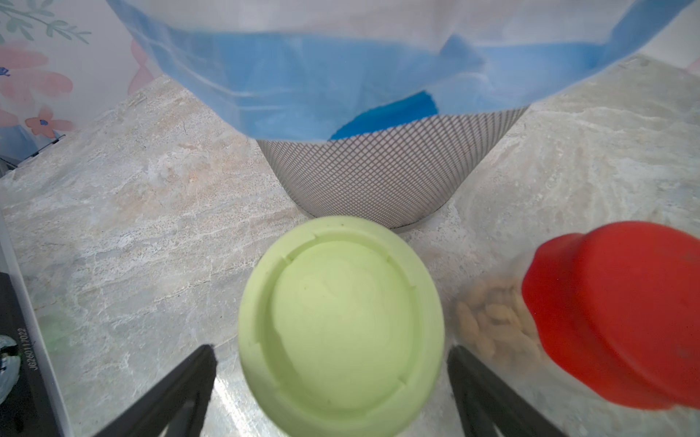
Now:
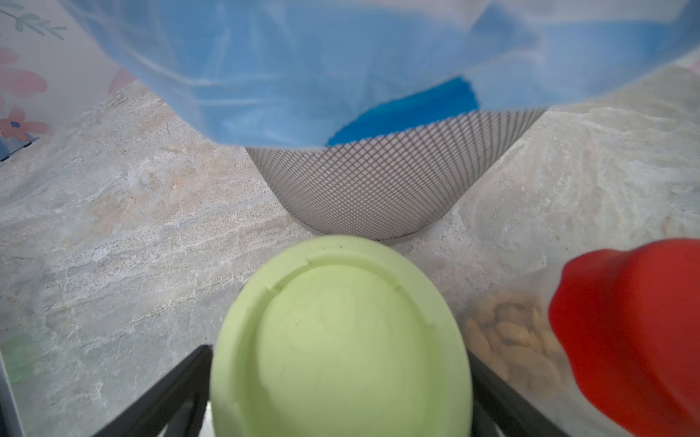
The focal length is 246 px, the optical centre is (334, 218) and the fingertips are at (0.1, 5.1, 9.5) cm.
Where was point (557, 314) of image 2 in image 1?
[528, 290]
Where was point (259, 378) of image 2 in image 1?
[275, 327]
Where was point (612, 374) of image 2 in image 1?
[568, 336]
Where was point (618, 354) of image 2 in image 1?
[572, 318]
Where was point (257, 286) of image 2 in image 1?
[273, 255]
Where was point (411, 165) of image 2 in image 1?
[403, 159]
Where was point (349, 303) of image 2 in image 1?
[348, 269]
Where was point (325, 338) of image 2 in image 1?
[328, 298]
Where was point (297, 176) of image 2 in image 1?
[307, 166]
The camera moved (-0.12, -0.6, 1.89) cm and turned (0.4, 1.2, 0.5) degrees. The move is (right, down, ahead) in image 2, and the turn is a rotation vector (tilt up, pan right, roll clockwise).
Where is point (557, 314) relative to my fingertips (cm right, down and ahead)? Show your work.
In image 1: (528, 290)
Lens distortion: small
Without the rotation = (528, 290) rotated by (-0.4, -1.2, -0.5) degrees = (521, 289)
Disparity in x = 521 − 557 = -36 px
Pixels from centre = 521 − 334 = 187 px
Depth = (focal length × move right − pixels from centre × move ahead) ÷ disparity = (246 × (-0.12) − 187 × 1.89) ÷ (-36) = (-29.52 − 353.43) ÷ (-36) = -382.95 ÷ (-36) = 10.6 cm
Right of the camera ≈ 9.7 cm
Down from the camera ≈ 3.9 cm
Offset = (right, down, depth) − fingertips = (9.7, 3.9, 10.6) − (0.1, 5.1, 9.5) = (9.6, -1.2, 1.1) cm
Is that point where the fingertips would close? no
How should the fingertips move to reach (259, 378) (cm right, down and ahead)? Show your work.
In image 1: (275, 327)
Lens distortion: small
Without the rotation = (275, 327) rotated by (-0.4, -1.2, -0.5) degrees = (270, 330)
Disparity in y = 330 − 378 = -48 px
Pixels from centre = 330 − 218 = 112 px
Depth = (focal length × move down − pixels from centre × move ahead) ÷ disparity = (246 × (-0.6) − 112 × 1.89) ÷ (-48) = (-147.6 − 211.68) ÷ (-48) = -359.28 ÷ (-48) = 7.5 cm
Right of the camera ≈ -2.3 cm
Down from the camera ≈ 4.6 cm
Offset = (right, down, depth) − fingertips = (-2.3, 4.6, 7.5) − (0.1, 5.1, 9.5) = (-2.4, -0.5, -2.0) cm
Is that point where the fingertips would close? maybe
